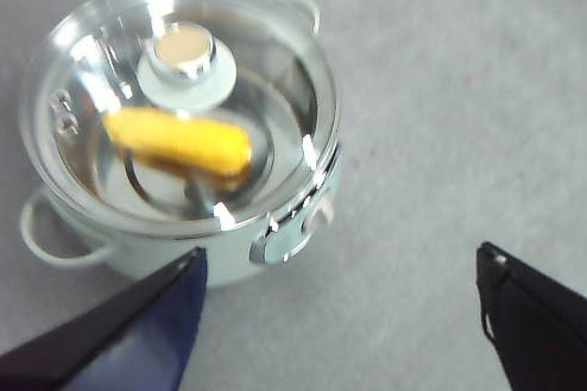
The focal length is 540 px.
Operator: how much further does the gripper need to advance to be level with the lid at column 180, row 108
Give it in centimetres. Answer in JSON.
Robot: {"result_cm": 26.4}
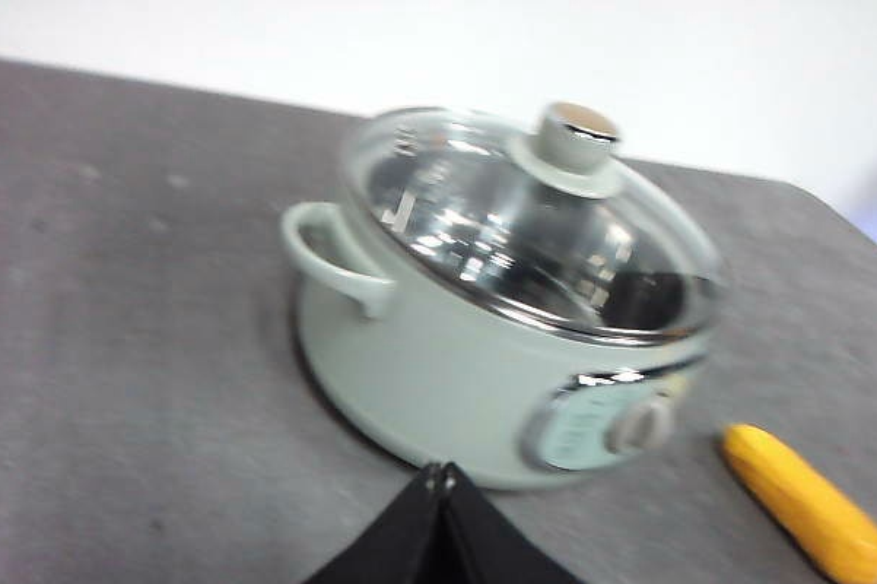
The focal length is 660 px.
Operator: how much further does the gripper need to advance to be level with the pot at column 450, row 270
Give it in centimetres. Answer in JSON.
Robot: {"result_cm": 18.7}
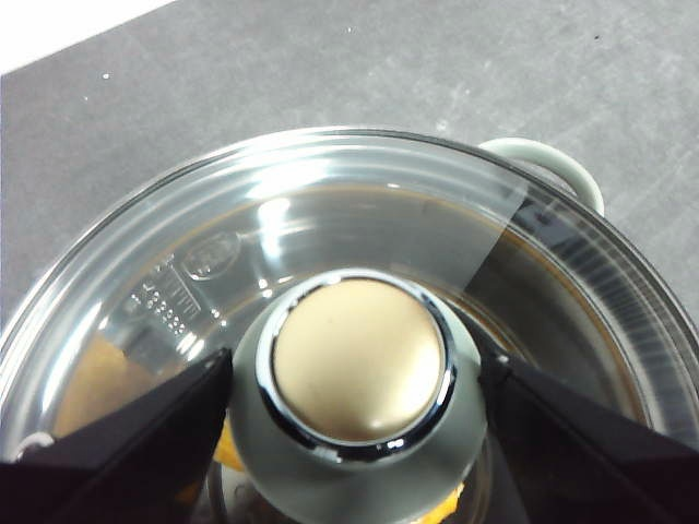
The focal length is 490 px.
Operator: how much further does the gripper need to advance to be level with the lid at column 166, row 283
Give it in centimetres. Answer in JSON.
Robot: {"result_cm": 7.6}
